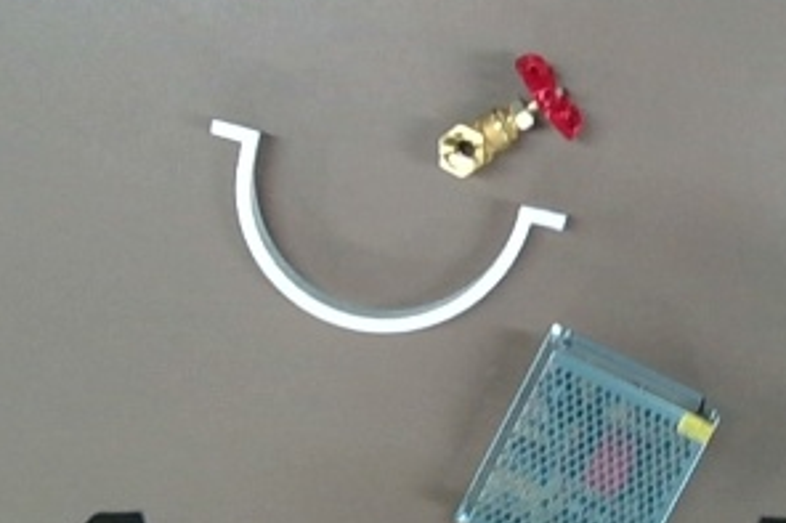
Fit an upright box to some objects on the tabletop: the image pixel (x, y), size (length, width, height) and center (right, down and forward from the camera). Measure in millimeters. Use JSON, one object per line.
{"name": "brass valve", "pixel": [466, 149], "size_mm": [75, 47, 45], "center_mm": [62, -71, 549]}

